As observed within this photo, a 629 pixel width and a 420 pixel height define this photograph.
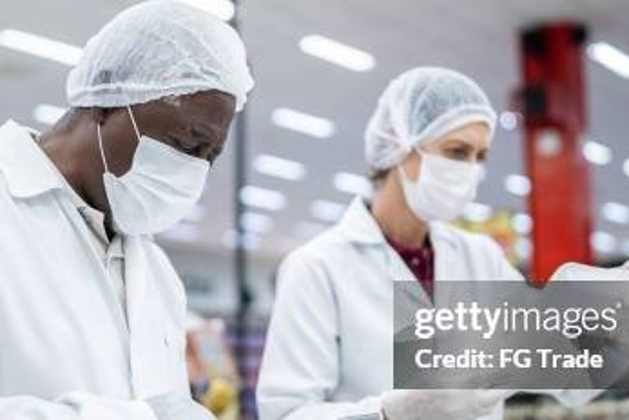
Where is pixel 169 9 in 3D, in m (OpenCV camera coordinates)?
(-0.24, -0.33, 1.49)

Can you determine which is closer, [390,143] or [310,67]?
[390,143]

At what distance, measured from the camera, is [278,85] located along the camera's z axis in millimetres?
10299

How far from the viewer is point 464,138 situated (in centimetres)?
201

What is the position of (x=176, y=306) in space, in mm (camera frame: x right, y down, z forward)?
(-240, 169, 1581)

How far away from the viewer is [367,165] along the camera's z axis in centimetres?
222

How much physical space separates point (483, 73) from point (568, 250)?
8.04ft

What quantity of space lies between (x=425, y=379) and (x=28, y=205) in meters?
0.63

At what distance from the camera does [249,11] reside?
804 cm

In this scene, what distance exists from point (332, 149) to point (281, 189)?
3.39 m

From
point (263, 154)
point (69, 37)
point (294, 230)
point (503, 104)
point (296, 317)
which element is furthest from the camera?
point (294, 230)

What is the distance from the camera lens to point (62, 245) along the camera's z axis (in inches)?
53.2

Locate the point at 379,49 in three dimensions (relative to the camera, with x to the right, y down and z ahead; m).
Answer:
(0.65, -1.61, 9.13)

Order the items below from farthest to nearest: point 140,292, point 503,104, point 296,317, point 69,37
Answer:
point 503,104 > point 69,37 > point 296,317 > point 140,292

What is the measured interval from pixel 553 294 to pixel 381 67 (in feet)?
28.5

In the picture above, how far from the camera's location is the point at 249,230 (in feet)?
70.2

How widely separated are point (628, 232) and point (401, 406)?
22.4 meters

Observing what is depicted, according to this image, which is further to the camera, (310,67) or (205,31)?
(310,67)

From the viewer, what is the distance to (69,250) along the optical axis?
4.46 feet

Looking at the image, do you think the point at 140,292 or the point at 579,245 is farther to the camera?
the point at 579,245

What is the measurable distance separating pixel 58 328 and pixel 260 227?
1970 cm

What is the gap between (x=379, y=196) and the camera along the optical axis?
213cm

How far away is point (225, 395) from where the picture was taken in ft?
14.0
